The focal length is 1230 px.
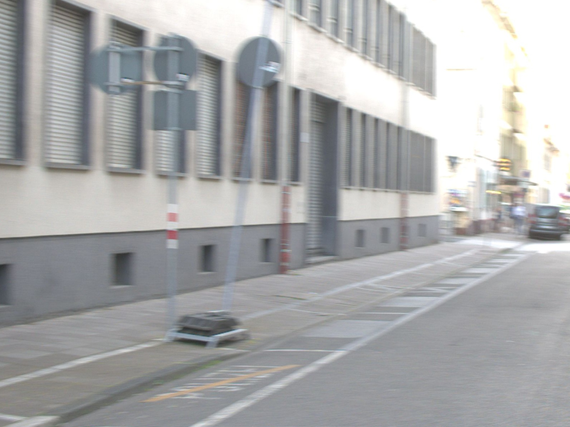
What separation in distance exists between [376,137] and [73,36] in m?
18.8

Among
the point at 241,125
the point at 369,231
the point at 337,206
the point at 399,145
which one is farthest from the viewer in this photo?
the point at 399,145

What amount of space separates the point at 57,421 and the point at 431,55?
34730 mm

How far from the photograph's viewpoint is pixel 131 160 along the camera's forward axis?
17.0 metres

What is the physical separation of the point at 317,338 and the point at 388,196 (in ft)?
69.4

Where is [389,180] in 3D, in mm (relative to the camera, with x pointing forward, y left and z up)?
(34998, -2954, 936)

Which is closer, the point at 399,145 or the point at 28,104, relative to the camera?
the point at 28,104

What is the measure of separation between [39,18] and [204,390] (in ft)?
18.7

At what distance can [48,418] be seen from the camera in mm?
8602

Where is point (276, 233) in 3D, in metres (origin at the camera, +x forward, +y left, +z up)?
(23.82, 0.16, -0.39)

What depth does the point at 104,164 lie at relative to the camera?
51.9 feet

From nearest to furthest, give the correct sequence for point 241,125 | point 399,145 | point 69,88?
point 69,88, point 241,125, point 399,145

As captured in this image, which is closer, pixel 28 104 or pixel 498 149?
pixel 28 104

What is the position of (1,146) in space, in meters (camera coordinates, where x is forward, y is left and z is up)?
(13.54, 3.11, 0.73)

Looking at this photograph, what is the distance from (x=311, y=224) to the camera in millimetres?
26391

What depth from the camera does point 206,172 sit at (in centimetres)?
1966

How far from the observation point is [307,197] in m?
25.9

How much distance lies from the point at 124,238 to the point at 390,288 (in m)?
7.51

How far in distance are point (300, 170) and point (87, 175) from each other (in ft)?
35.8

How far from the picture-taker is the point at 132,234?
16.7m

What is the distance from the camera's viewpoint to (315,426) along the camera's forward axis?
28.0 ft

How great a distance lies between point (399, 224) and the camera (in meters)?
36.6

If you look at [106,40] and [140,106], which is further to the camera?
[140,106]
